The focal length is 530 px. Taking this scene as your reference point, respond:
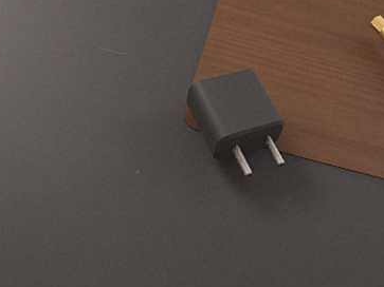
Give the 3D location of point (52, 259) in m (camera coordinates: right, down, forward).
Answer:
(-0.062, 0.052, 0.243)

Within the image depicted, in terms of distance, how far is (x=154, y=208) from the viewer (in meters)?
0.263

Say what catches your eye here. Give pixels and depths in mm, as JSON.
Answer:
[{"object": "plug", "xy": [235, 116], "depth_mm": 270}]

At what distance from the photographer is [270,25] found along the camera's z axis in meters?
0.344

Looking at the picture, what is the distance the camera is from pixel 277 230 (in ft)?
0.864

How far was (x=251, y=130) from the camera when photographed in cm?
26.7

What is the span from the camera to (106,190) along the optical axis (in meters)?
0.265

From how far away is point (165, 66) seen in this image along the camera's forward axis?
0.315 metres

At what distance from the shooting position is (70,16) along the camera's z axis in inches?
12.91

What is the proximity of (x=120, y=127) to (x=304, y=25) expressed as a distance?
146 millimetres

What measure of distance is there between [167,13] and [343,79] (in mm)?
119

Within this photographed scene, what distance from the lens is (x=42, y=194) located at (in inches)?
10.26

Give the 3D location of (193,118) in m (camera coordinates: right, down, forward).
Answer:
(0.001, -0.014, 0.289)
